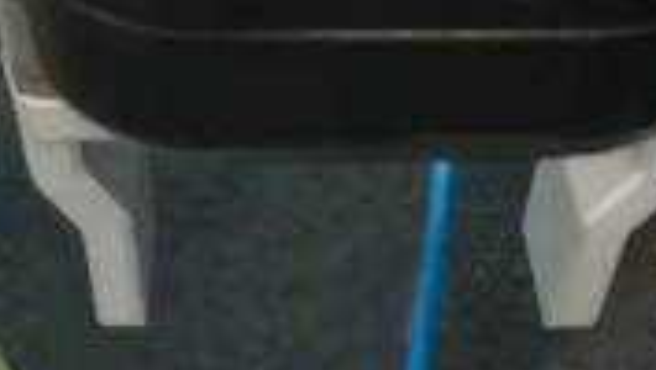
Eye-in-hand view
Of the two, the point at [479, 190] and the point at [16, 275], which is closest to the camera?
the point at [479, 190]
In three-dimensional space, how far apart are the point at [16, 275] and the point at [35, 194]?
about 6.7 centimeters
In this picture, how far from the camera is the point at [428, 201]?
about 75.4 centimeters
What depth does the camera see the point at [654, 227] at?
about 65.6 centimeters
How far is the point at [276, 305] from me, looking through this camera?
about 79.8 centimeters
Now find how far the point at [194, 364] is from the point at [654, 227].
about 34.2 centimeters
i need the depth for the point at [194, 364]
about 81.4 centimeters
